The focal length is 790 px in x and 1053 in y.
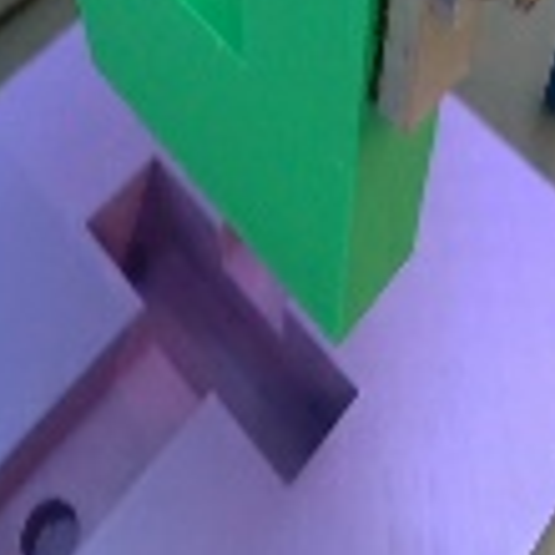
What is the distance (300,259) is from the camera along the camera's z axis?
0.195m

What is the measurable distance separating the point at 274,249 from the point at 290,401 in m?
0.108

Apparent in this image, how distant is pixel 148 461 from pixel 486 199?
141mm

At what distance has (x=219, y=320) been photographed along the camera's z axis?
31.9 centimetres

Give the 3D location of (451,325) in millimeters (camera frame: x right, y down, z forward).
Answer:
(60, 12, 273)

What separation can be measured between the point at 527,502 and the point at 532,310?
51 millimetres

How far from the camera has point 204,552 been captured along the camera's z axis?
24.4 cm

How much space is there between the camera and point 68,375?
0.872 ft

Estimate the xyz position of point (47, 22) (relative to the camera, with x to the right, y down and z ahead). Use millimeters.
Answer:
(-117, -98, 397)

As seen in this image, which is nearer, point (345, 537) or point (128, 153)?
point (345, 537)

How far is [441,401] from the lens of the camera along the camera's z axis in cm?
26.2

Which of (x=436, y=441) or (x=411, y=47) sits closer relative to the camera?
(x=411, y=47)

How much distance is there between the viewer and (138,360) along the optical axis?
0.292 metres

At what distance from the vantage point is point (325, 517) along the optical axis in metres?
0.248

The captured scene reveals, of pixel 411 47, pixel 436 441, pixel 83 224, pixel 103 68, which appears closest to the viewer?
pixel 411 47

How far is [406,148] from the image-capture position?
0.560ft

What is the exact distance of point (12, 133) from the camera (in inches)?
11.94

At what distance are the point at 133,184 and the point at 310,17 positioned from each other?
0.560 feet

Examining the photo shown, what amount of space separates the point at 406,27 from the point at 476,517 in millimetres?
154

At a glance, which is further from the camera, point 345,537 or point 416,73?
point 345,537

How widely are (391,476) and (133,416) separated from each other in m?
0.092

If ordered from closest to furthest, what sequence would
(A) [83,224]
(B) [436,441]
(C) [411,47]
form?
1. (C) [411,47]
2. (B) [436,441]
3. (A) [83,224]

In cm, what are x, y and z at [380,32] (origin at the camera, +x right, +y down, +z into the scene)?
(1.8, -3.2, 13.6)
